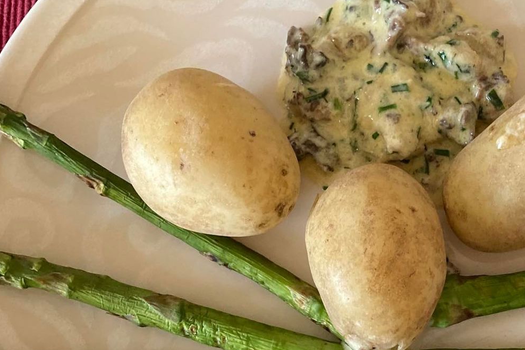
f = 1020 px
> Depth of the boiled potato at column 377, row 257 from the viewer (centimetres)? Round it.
30
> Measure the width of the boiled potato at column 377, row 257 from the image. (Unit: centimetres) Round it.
4
